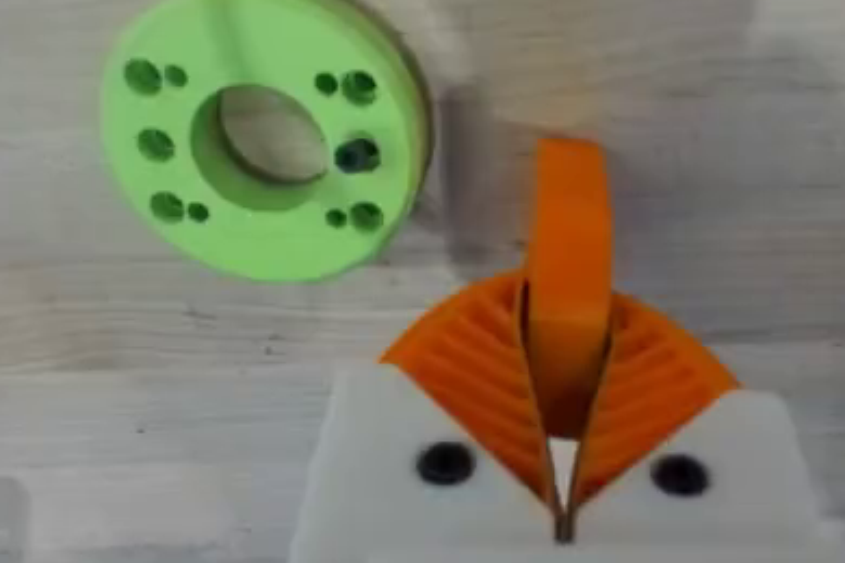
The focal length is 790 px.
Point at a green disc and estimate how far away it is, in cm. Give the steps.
Position in the image: (265, 31)
Edges: (102, 128), (427, 128)
Span in the image = 427 - 102 = 325 px
Actual span ≈ 8.9 cm
Distance = focal length · actual span / span in the image = 790 · 8.9 / 325 = 21.6 cm
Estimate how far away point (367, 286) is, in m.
0.27
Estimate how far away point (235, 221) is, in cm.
23.1
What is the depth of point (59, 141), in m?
0.24
